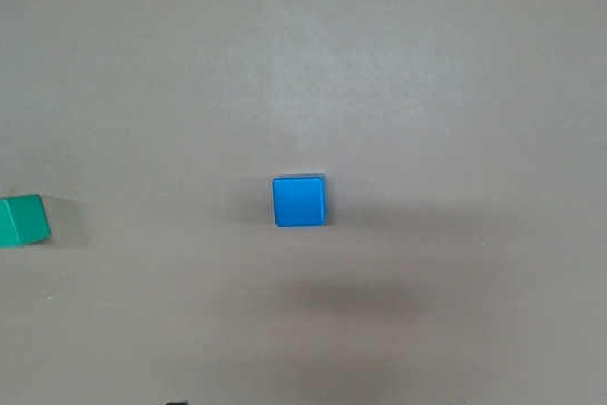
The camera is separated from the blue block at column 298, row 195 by 44.4 centimeters.
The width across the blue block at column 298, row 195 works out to 5.2 centimeters.
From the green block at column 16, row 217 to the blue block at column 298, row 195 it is 29.9 centimeters.
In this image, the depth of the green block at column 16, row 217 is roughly 45.2 centimeters.
